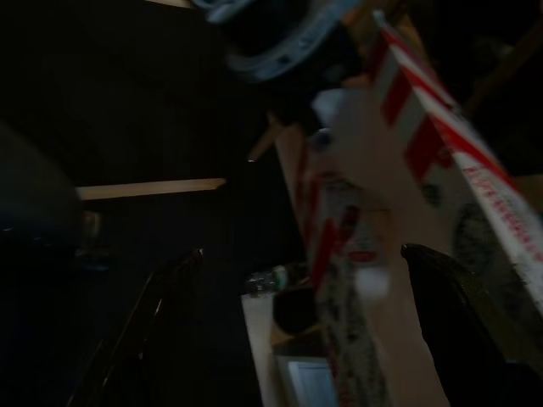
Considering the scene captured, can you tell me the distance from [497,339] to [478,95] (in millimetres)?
1070

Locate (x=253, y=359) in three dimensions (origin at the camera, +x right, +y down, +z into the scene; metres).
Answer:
(-0.039, 0.338, 0.717)

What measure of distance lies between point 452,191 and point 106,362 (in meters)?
0.153

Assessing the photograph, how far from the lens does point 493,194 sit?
14.7 centimetres

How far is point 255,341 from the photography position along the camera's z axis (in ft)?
2.405

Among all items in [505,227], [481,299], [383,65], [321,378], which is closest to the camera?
[481,299]

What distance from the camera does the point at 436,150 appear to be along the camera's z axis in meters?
0.161

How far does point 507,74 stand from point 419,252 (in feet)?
3.343

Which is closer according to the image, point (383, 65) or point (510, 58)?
point (383, 65)

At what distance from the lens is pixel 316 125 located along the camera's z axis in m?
0.204

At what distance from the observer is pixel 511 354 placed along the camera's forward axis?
62 millimetres

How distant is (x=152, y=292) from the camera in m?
0.080

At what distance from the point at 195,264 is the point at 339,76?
0.141 m

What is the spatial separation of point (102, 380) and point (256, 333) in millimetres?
728

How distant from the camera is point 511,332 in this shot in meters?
0.067

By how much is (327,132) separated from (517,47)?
0.896 m

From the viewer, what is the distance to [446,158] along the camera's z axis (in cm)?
15.6

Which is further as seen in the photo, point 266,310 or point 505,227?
point 266,310

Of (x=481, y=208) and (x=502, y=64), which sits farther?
(x=502, y=64)

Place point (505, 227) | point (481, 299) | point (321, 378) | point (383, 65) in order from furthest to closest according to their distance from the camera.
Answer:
point (321, 378) → point (383, 65) → point (505, 227) → point (481, 299)

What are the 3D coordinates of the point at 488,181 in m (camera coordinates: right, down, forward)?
(0.097, -0.008, 0.152)

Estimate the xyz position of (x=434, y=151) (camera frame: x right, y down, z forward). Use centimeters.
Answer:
(7.7, -2.2, 16.2)

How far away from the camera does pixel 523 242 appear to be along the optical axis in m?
0.133
